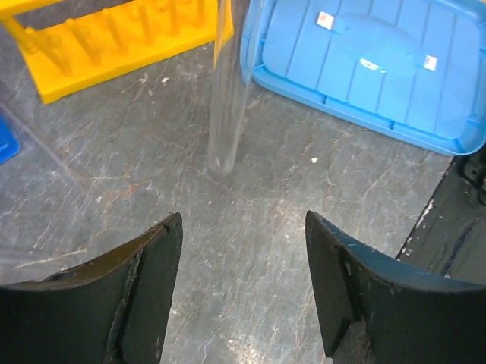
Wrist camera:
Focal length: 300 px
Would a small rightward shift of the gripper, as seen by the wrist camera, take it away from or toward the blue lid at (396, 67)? toward
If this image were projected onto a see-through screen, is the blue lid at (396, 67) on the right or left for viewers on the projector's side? right
